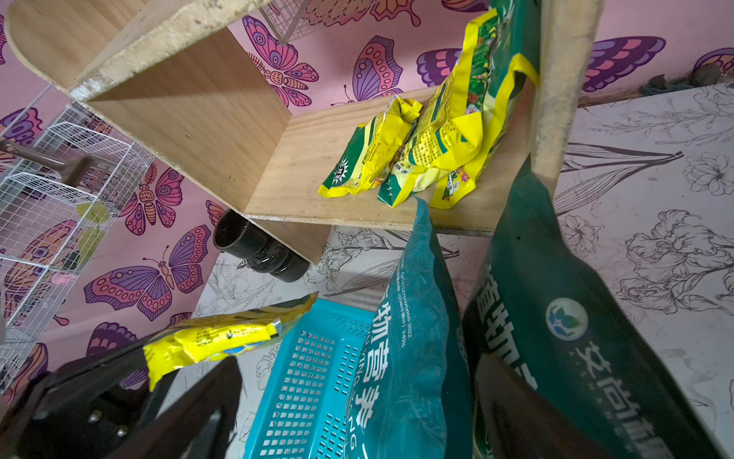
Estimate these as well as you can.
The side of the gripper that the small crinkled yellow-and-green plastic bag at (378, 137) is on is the right.
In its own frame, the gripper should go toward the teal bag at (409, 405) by 2.6 cm right and 6.0 cm down.
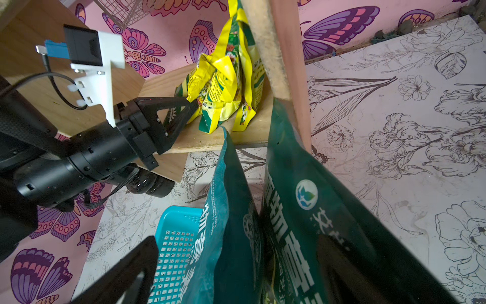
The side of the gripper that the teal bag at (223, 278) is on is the left.
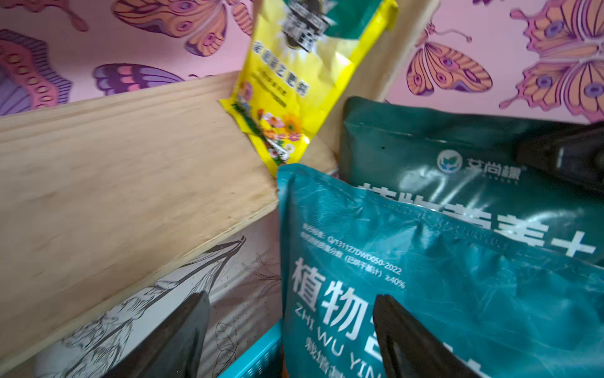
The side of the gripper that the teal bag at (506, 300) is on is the right.
